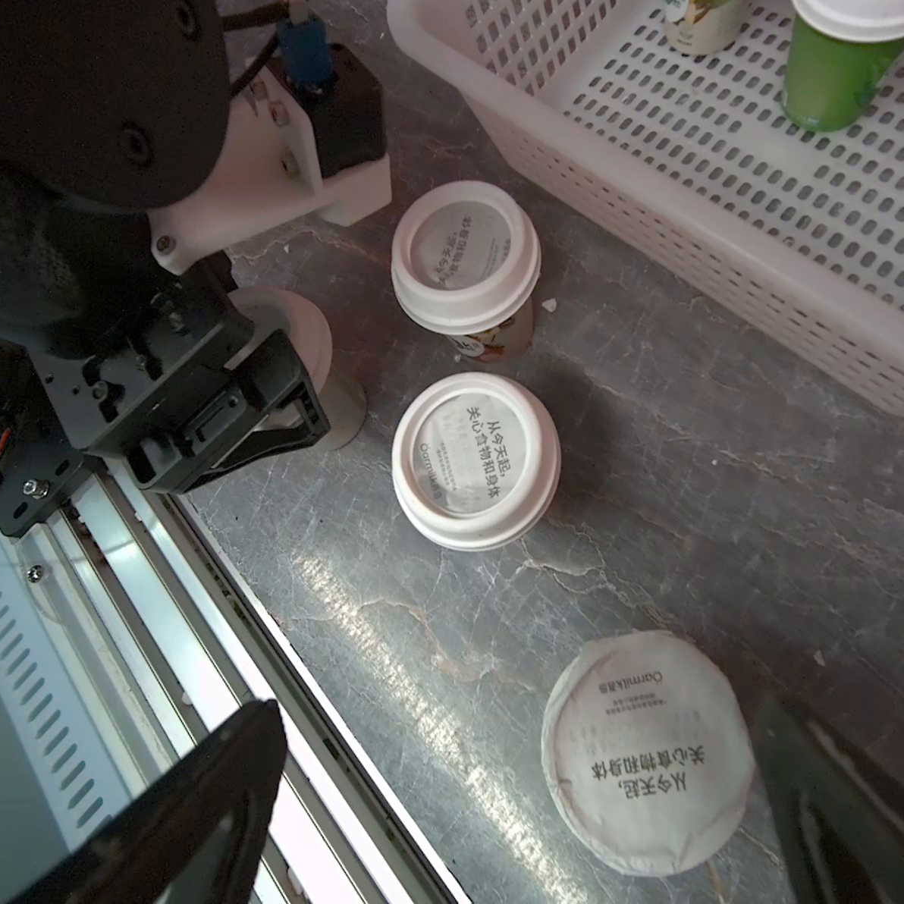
Q: Q: in the gripper's own frame, how should the end effector translate to align with the green cup at <833, 71> (inches)? Reply in plain English.
A: Jog 6.3 inches to the right and 5.0 inches up.
Q: What's the remaining forward stroke to the green cup at <833, 71> (inches)? Reply in plain English.
A: About 9.8 inches, forward only.
